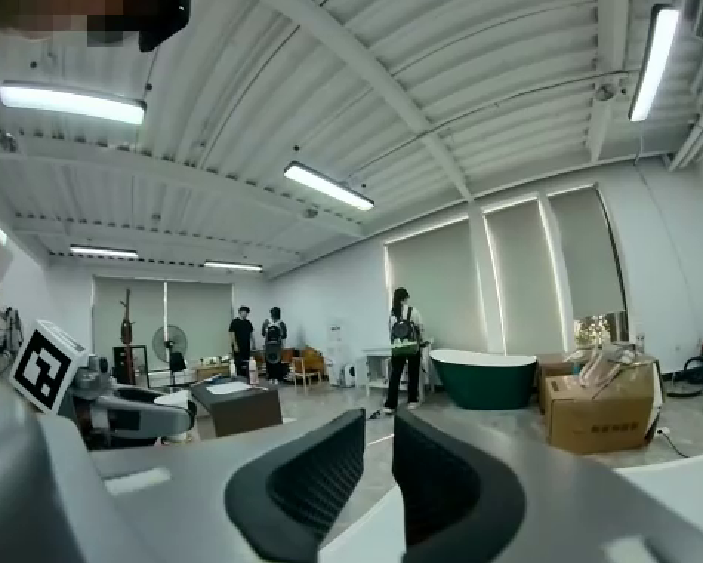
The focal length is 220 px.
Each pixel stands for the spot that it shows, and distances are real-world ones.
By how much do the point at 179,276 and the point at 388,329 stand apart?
4373mm

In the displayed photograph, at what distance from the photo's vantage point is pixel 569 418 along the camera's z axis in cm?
90.5

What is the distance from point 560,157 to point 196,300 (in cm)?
677.9

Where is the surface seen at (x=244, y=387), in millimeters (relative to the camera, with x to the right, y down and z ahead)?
(-806, 764, 1501)

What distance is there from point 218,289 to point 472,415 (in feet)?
17.71

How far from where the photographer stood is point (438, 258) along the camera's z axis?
3.19 meters

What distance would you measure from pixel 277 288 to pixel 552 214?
18.088 feet

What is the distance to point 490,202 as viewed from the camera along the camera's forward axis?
2.67 metres

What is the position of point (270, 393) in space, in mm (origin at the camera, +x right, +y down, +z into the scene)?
(-561, 735, 1374)

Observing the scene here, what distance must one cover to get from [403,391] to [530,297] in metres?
2.18

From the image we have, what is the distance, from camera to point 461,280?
115.49 inches

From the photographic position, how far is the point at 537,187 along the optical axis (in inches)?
88.58

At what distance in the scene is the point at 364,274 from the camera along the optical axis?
13.170 feet

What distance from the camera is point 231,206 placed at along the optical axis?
2.85 meters

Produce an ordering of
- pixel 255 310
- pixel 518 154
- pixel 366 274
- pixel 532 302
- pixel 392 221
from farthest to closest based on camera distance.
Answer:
1. pixel 255 310
2. pixel 366 274
3. pixel 392 221
4. pixel 532 302
5. pixel 518 154

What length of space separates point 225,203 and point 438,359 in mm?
3308

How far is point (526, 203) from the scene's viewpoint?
240.7 cm

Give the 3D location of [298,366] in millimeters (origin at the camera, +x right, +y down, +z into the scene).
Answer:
(-954, 1467, 3737)

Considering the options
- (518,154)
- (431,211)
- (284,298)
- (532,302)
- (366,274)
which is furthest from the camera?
(284,298)

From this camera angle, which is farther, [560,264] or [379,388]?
[379,388]

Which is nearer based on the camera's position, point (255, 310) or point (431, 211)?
point (431, 211)

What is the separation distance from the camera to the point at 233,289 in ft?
15.47

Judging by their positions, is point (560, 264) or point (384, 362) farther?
point (384, 362)
